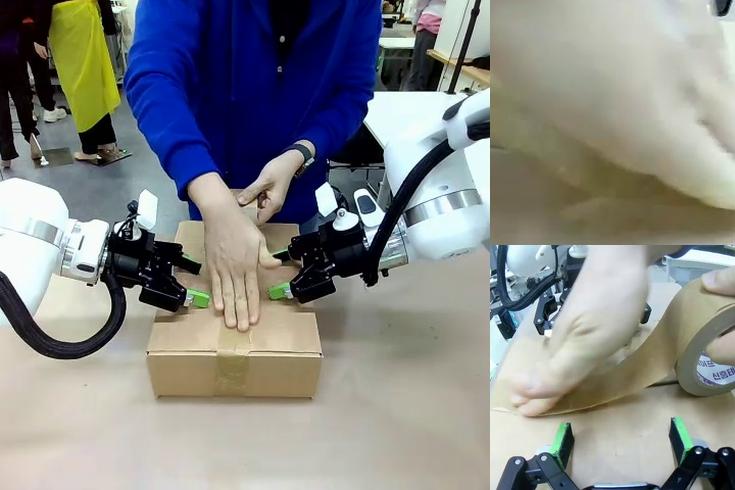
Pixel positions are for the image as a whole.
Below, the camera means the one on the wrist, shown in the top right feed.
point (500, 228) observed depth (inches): 6.1
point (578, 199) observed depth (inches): 7.1
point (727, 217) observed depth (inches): 7.0
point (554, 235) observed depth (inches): 6.1
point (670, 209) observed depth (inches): 7.0
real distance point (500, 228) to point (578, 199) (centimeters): 3.7
